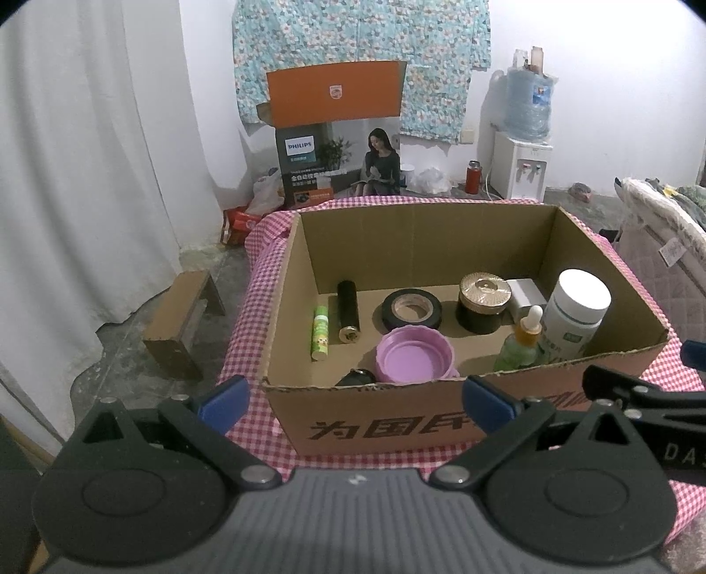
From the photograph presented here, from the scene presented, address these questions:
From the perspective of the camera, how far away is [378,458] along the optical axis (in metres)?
0.244

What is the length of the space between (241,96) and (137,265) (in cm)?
106.2

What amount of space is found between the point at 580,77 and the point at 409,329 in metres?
2.066

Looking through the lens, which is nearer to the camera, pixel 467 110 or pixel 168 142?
pixel 168 142

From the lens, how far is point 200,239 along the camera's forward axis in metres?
1.422

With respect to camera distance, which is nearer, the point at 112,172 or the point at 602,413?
the point at 602,413

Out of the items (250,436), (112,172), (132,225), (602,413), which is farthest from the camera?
(132,225)

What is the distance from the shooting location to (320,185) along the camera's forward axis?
1.159 metres

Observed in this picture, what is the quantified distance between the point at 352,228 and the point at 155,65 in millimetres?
1285

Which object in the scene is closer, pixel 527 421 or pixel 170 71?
pixel 527 421

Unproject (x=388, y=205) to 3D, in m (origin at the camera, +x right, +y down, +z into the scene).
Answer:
(0.032, -0.098, 0.335)

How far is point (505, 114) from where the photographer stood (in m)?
1.495

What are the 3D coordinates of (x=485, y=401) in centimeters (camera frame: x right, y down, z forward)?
(4.5, 3.6, 10.6)

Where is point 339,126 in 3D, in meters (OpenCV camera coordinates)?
(-0.060, -0.594, 1.024)

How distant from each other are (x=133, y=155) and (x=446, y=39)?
1.595 meters

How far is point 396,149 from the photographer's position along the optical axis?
1.108 m

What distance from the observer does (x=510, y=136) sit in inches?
58.79

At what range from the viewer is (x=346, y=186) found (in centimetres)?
117.6

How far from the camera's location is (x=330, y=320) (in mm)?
363

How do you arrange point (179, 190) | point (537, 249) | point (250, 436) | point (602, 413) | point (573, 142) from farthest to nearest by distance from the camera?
point (573, 142) → point (179, 190) → point (537, 249) → point (250, 436) → point (602, 413)

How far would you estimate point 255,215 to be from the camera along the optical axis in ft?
4.404

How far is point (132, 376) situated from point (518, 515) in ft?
3.784

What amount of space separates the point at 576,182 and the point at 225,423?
2.335 meters
